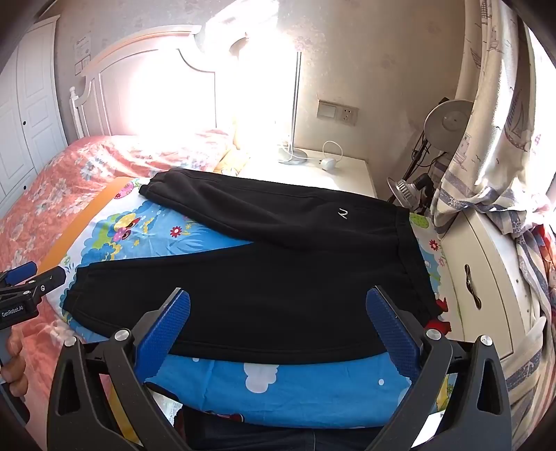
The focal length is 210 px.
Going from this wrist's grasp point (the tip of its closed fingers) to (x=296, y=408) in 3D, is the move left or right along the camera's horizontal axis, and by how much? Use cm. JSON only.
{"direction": "right", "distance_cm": 2.5}

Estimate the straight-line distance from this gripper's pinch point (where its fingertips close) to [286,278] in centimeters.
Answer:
29.2

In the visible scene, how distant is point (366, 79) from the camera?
66.7cm

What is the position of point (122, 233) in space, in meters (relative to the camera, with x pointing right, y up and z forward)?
(-0.451, -0.011, 0.496)

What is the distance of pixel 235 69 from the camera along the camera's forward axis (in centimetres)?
70.2

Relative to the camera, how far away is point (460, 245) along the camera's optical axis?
433 mm

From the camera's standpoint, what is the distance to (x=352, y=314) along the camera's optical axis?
361 millimetres

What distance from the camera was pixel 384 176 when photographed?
37.63 inches

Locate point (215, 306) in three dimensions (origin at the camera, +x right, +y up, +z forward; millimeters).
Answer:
(-117, -140, 362)

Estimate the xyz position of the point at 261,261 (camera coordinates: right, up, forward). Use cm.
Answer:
(-3.7, -6.5, 44.0)

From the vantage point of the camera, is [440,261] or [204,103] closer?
[440,261]

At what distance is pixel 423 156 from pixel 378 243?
572 mm

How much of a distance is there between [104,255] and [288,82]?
0.908 meters

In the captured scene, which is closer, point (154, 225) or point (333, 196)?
point (154, 225)

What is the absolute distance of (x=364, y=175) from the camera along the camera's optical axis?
0.816 metres

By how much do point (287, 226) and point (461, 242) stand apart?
1.585 ft

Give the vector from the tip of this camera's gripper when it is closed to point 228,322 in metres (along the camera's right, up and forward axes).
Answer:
(-0.090, -0.126, 0.215)

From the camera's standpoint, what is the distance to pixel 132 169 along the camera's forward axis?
0.752 metres

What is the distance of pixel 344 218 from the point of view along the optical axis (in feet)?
1.785

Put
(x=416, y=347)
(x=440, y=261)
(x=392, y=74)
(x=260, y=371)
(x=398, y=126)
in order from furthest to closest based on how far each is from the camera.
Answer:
(x=398, y=126), (x=392, y=74), (x=440, y=261), (x=260, y=371), (x=416, y=347)

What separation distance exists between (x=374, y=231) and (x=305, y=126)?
2.006 ft

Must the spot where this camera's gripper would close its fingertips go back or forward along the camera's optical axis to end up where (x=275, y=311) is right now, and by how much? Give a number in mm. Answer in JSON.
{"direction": "forward", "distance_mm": 234}

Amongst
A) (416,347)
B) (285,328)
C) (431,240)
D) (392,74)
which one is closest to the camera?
(416,347)

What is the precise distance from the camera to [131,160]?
78.1 centimetres

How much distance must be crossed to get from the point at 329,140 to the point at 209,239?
2.360 feet

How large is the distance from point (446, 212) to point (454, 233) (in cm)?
7.9

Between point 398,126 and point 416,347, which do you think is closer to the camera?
point 416,347
